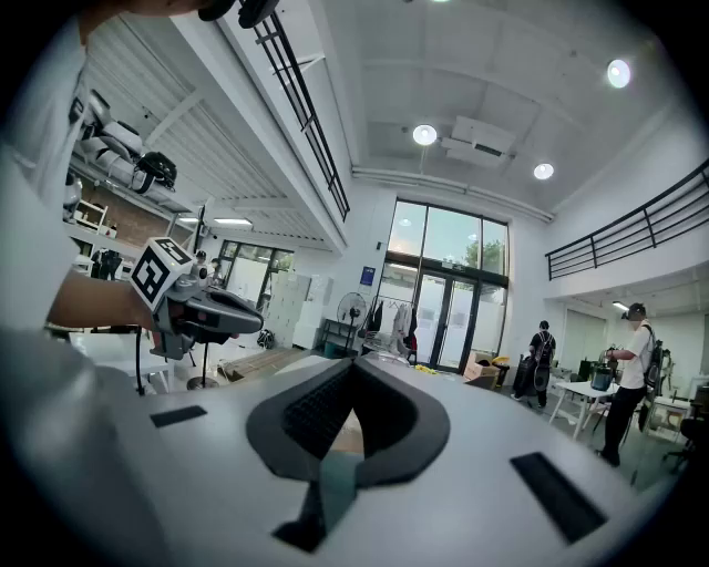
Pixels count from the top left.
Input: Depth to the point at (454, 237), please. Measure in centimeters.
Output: 417 centimeters.
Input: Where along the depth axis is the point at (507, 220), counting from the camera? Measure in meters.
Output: 3.83 meters.
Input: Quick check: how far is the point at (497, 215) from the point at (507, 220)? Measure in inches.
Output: 16 inches.
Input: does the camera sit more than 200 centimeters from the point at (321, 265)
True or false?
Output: True.
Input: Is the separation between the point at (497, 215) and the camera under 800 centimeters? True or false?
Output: True.
